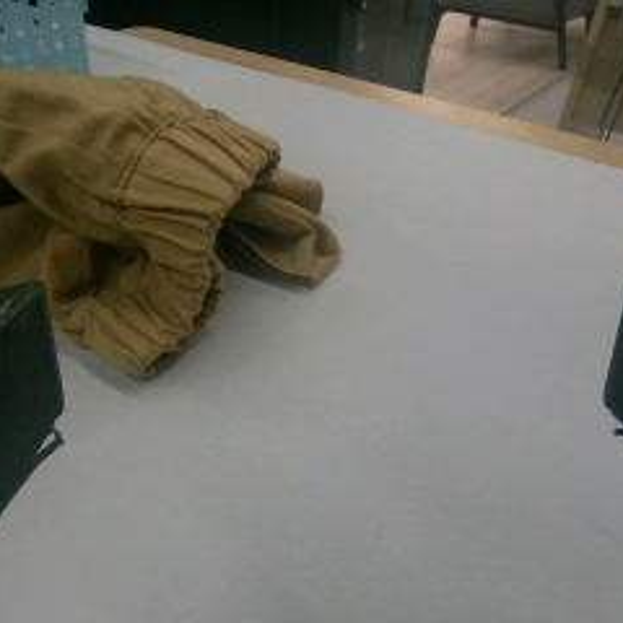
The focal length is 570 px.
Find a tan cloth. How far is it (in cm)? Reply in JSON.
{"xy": [76, 183], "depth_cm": 20.1}
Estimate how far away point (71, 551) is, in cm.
16.5
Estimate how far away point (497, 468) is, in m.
0.190
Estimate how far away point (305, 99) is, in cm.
47.6
